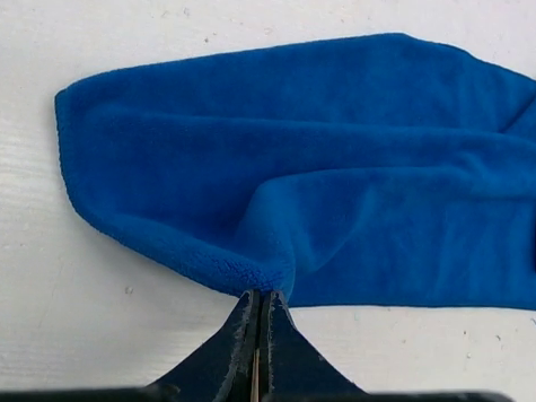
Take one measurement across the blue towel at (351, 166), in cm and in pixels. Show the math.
Real size ≈ 17.1 cm
Opposite edges: (344, 304), (358, 37)
Apparent size = √((358 − 344)² + (304 − 37)²) = 267 px
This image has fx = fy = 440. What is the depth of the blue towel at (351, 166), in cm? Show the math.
Depth = focal length × real size / apparent size = 440 × 17.1 / 267 = 28.2 cm
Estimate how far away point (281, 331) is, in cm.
10.6
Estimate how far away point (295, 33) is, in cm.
27.1
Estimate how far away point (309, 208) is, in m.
0.252
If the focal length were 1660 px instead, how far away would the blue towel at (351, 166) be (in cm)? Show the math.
Depth = focal length × real size / apparent size = 1660 × 17.1 / 267 = 106.3 cm
